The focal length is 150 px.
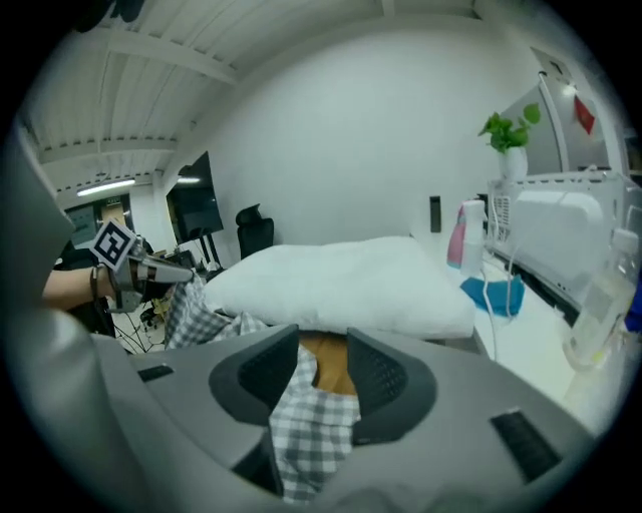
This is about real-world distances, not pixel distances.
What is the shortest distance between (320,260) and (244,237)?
4.127 ft

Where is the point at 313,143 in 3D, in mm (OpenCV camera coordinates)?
(-70, -830, 969)

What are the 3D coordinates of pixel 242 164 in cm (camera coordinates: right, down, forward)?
(-81.2, -90.7, 127.2)

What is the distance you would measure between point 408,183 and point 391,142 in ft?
0.954

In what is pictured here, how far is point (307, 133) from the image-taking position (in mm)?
957

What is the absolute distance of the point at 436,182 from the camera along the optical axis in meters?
0.754

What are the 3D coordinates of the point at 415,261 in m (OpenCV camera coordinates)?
(0.162, 0.011, 0.237)

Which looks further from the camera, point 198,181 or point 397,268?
point 198,181

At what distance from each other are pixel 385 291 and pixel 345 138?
1093 mm

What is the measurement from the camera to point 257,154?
1.174m

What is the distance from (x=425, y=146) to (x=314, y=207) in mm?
883

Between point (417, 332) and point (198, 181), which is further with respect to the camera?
point (198, 181)

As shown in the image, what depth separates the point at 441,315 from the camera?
5.83 inches

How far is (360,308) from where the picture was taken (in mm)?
197

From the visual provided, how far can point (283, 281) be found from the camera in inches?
11.98

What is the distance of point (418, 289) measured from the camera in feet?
0.585

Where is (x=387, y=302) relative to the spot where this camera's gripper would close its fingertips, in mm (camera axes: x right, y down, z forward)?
(93, 10, 78)

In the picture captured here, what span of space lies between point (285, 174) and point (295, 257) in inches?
38.91

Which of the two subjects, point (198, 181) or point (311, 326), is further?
point (198, 181)

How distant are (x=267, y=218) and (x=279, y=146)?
62.7cm

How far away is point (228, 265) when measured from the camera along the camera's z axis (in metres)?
1.877

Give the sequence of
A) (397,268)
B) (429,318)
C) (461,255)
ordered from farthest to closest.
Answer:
(461,255)
(397,268)
(429,318)

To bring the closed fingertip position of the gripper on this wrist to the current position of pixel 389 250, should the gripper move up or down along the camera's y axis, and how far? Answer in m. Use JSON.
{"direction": "up", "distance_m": 0.061}

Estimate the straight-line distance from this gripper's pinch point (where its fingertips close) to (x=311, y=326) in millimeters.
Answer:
150

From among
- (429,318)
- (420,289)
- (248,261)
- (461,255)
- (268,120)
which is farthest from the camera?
(268,120)

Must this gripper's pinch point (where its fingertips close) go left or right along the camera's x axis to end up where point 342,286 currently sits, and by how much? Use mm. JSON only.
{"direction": "right", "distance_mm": 38}

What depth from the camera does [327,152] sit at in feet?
3.137
